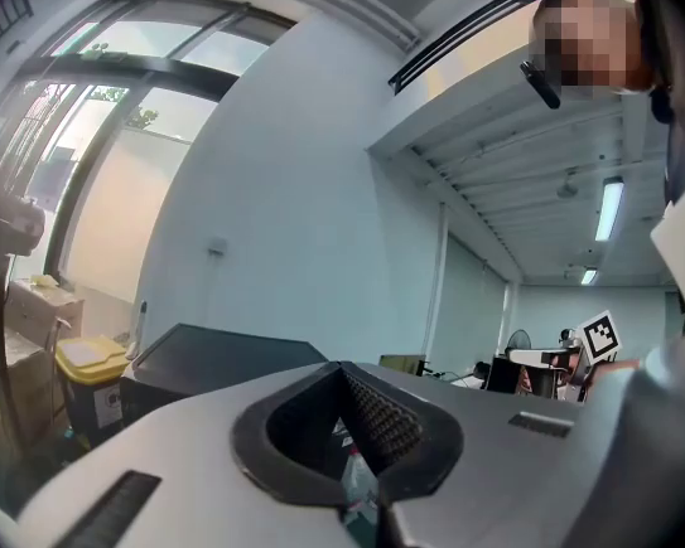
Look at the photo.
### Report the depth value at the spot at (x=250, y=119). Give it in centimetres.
99

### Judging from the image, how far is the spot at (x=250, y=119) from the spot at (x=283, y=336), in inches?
59

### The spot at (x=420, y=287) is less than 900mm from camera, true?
No.

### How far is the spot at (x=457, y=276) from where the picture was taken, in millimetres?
2590

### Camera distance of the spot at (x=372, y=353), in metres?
1.53

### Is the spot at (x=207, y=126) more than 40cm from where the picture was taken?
Yes.

